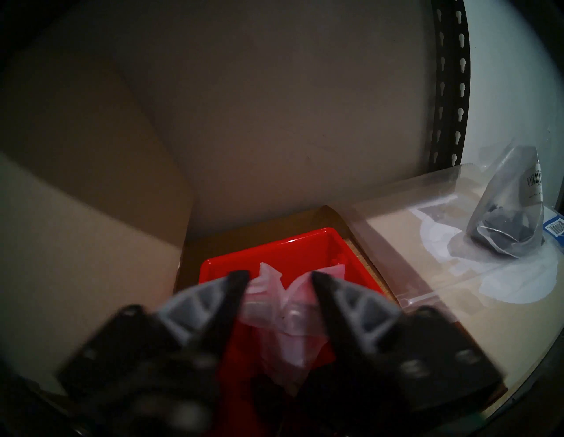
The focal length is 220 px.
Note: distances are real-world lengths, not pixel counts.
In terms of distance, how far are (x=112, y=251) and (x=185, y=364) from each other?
6.4 centimetres

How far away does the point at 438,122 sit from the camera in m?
0.31

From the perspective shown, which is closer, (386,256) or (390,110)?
(386,256)

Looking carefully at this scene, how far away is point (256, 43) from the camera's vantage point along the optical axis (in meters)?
0.22

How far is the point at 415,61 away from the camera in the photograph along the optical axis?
263mm

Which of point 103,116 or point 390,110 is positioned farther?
point 390,110

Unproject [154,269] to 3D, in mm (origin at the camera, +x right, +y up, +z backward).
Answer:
(-67, -28, -109)

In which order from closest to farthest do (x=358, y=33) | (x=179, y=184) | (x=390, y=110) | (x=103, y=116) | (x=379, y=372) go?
(x=379, y=372), (x=103, y=116), (x=179, y=184), (x=358, y=33), (x=390, y=110)

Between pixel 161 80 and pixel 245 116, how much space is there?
10.6 cm

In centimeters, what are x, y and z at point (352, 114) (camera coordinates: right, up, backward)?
(10.2, 14.5, -29.0)

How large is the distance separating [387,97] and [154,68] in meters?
0.31

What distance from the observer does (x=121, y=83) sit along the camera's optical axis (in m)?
0.18

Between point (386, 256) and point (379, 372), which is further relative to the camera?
point (386, 256)

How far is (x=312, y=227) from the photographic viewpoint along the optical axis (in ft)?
0.97

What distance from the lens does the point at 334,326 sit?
0.273ft

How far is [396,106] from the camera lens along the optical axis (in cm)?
29.6

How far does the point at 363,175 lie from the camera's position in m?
0.34

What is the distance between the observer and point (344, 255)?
14.0cm

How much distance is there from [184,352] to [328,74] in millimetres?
312

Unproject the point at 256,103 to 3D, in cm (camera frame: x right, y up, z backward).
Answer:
(-3.0, 14.2, -25.8)

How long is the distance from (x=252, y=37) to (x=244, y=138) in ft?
0.39

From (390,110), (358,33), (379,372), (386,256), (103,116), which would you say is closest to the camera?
(379,372)

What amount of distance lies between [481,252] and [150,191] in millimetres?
259
